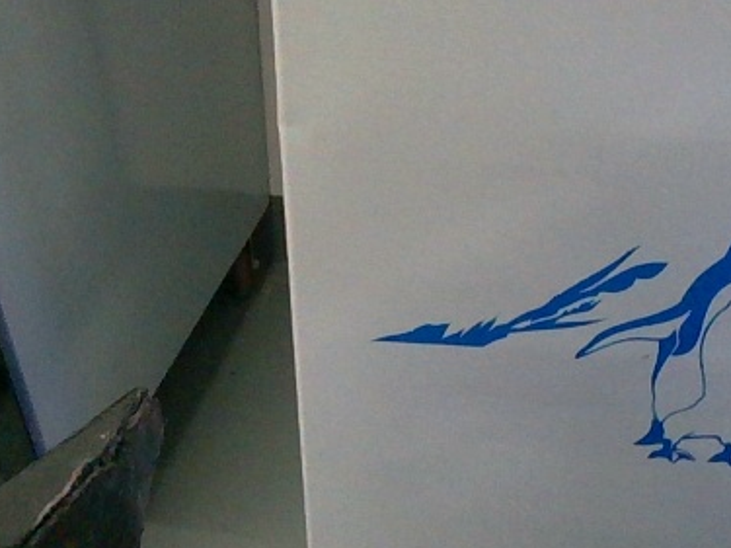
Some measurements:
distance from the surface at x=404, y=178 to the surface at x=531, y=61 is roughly 5.5cm
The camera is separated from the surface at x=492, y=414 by 31.4cm.
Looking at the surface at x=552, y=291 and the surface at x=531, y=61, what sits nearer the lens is the surface at x=531, y=61.
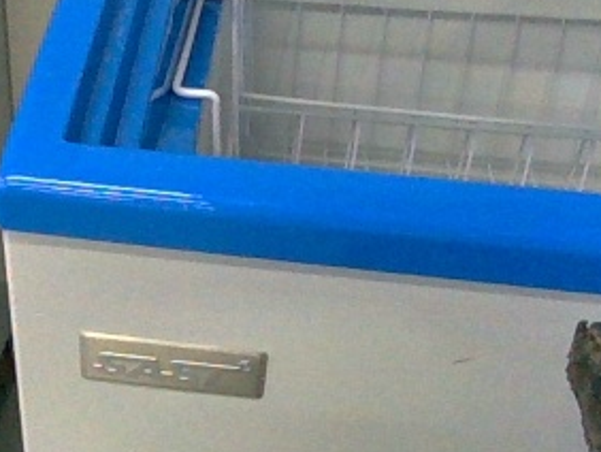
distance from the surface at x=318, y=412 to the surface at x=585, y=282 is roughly 11.7cm
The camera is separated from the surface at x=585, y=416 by 10.6cm.
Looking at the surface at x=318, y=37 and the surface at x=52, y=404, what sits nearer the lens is the surface at x=52, y=404.
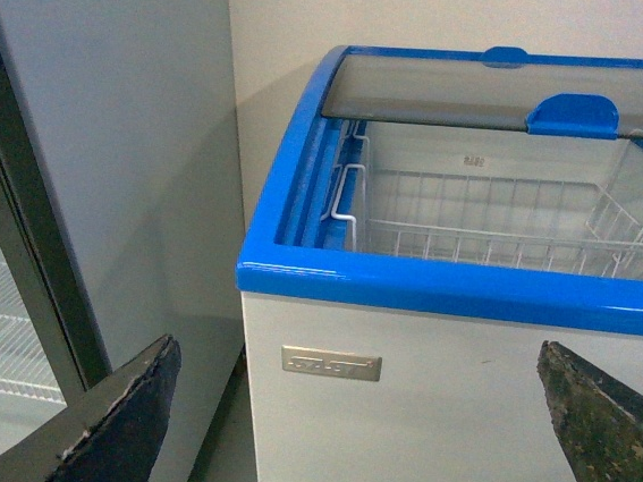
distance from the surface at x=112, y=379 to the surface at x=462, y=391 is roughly 31.3cm
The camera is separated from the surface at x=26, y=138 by 36.6cm.
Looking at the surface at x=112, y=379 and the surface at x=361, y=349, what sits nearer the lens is the surface at x=112, y=379.
